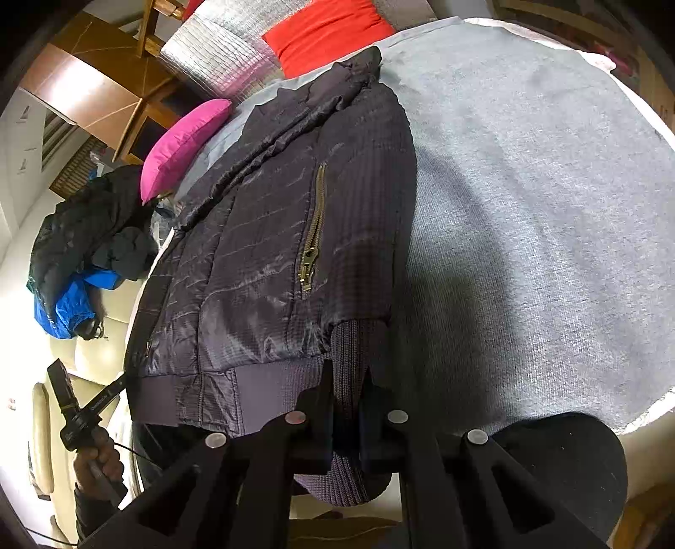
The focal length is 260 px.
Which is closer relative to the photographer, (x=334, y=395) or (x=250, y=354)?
(x=334, y=395)

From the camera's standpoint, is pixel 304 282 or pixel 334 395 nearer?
pixel 334 395

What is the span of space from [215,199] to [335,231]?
1.040 feet

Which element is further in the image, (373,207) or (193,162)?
(193,162)

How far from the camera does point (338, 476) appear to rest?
0.290 ft

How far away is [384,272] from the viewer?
12.7cm

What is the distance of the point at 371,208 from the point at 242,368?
0.481ft

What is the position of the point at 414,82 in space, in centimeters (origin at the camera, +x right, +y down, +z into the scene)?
(9.1, -25.8, 23.2)

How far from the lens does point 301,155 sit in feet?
0.872

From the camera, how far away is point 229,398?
18.5cm

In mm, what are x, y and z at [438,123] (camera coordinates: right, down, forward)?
(88, -151, 185)

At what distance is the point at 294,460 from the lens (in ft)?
0.218

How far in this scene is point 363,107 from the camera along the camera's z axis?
228mm

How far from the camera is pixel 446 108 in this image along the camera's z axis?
0.608 feet

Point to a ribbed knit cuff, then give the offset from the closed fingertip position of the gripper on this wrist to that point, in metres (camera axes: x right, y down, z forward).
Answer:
[349, 350], offset (0.003, -0.013, -0.024)

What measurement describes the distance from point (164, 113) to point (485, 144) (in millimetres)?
1125

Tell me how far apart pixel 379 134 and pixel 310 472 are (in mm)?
233

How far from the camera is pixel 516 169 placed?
0.427ft

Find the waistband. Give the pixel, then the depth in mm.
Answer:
[270,388], 160 mm
